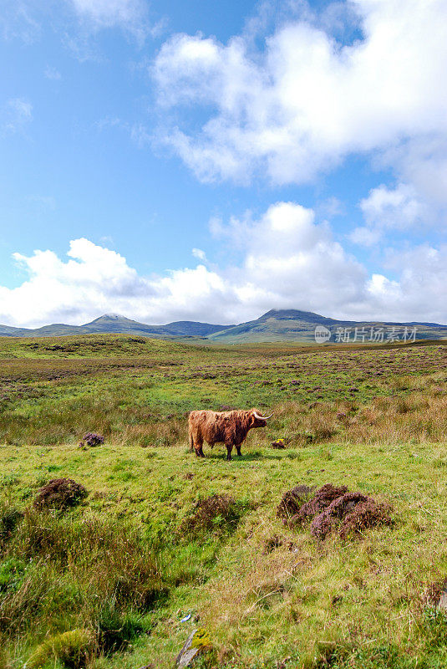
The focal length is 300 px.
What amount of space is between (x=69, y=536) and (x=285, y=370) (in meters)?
34.6

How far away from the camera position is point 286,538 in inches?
240

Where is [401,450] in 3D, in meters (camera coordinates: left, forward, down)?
(-6.25, 10.47, 4.06)

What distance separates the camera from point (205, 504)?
7.73 m

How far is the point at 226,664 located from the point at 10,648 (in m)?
3.13

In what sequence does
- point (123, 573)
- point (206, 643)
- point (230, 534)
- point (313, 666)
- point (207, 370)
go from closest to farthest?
point (313, 666) < point (206, 643) < point (123, 573) < point (230, 534) < point (207, 370)

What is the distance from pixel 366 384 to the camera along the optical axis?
26.3m

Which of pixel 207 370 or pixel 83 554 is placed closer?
pixel 83 554

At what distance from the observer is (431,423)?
13.9 meters

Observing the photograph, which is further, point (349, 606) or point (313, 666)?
point (349, 606)

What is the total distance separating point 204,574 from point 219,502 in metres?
2.04

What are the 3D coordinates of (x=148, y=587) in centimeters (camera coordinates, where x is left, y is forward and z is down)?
(136, 538, 456)

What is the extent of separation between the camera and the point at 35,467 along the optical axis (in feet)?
34.2

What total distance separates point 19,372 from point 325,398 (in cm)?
4720

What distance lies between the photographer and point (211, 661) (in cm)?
346

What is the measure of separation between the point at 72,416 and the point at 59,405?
4.95m

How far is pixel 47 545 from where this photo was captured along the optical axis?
21.7 ft

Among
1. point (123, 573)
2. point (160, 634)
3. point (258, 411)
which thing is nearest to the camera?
point (160, 634)

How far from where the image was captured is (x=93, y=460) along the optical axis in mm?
11383

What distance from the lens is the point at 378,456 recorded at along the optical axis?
33.0 ft

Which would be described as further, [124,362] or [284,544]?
[124,362]

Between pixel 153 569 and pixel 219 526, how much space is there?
1.85 m

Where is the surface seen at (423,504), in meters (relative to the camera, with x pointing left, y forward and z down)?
(-4.11, 6.14, 3.50)
